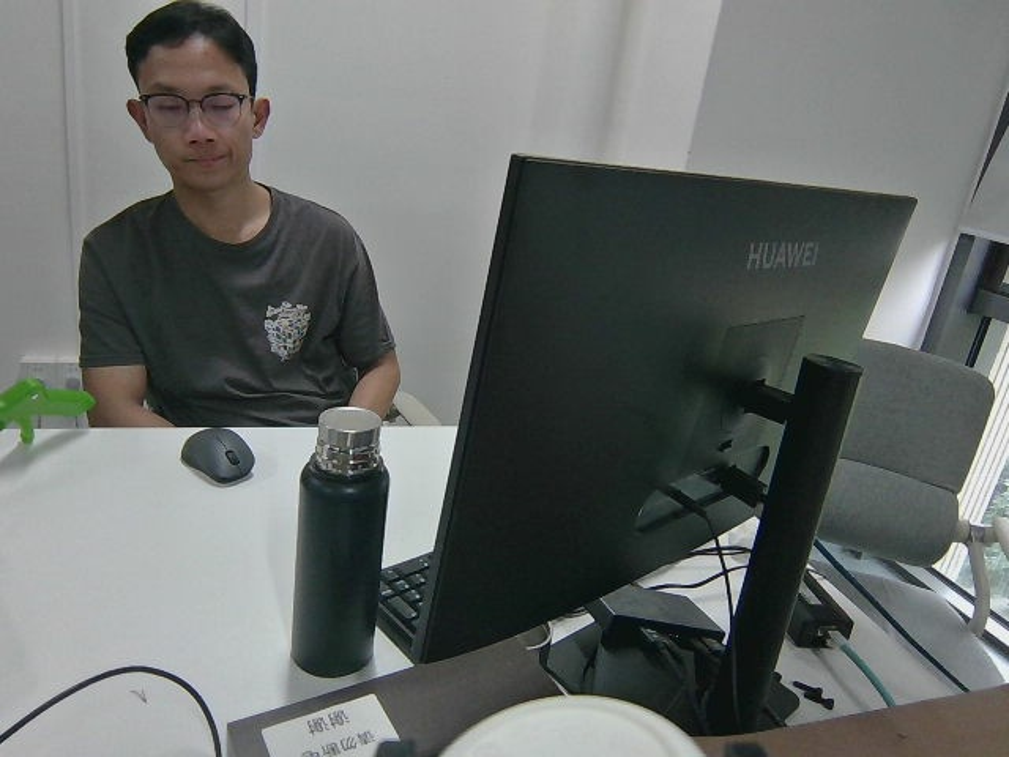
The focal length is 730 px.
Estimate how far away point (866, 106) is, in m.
1.78
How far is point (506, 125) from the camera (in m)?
2.22
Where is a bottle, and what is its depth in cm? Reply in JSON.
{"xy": [344, 480], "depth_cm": 56.0}
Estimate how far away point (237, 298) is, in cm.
117.4
